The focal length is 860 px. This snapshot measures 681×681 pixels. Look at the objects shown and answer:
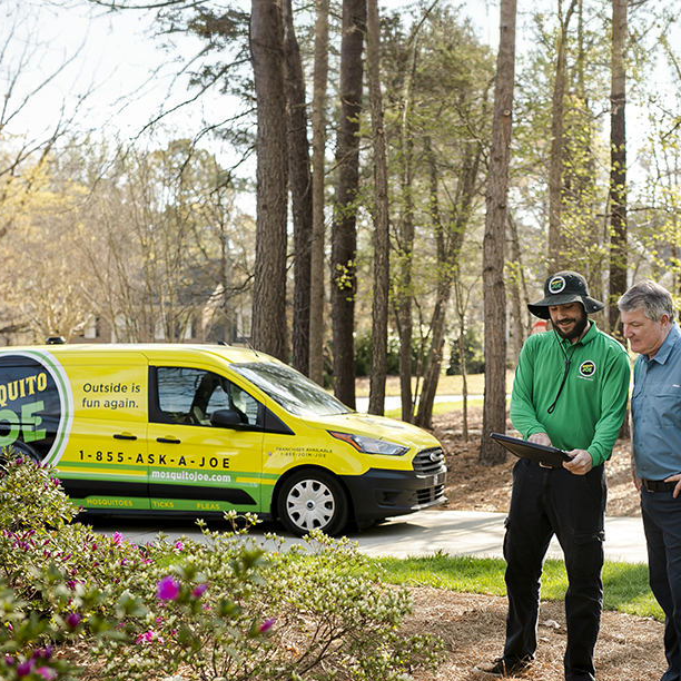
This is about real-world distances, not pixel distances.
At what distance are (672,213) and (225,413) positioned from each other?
7.35 m

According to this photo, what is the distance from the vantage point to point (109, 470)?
879cm

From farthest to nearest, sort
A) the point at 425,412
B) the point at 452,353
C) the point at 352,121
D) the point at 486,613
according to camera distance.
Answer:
the point at 452,353 → the point at 425,412 → the point at 352,121 → the point at 486,613

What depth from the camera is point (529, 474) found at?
428cm

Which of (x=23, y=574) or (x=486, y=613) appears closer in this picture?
(x=23, y=574)

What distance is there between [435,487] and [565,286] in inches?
189

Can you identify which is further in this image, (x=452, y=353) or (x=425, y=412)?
(x=452, y=353)

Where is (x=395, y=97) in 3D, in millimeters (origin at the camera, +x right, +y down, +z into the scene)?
(1111, -4884, 17279)

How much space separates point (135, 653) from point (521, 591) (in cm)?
198

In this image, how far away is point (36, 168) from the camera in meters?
32.5

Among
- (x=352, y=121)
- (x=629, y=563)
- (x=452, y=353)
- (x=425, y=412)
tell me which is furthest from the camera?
(x=452, y=353)

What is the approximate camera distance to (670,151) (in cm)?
1247

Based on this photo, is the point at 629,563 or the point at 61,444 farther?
the point at 61,444

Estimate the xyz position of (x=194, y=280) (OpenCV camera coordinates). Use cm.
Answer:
(-483, -196, 2861)

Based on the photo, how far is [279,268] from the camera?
42.3 ft

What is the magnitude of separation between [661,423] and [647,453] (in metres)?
0.16

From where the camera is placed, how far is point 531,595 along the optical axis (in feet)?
14.5

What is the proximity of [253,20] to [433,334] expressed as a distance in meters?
9.04

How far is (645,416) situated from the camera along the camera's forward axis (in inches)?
153

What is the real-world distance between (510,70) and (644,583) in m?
8.60

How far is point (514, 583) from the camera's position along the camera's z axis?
4.41m

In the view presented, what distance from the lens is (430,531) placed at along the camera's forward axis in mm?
8785

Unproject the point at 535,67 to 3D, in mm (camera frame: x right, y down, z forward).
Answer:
(3866, -5405, 16900)
